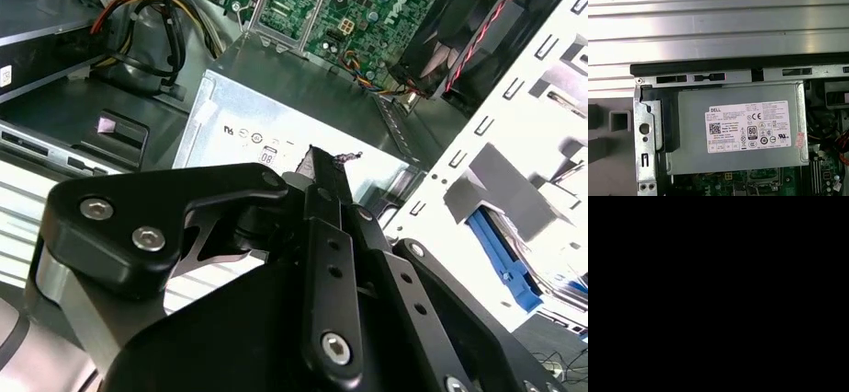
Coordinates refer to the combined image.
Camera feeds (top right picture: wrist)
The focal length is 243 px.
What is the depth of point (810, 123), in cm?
36.3
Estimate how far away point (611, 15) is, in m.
0.38
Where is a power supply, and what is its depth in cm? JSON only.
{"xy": [738, 132], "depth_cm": 22.2}
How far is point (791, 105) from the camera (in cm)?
22.4
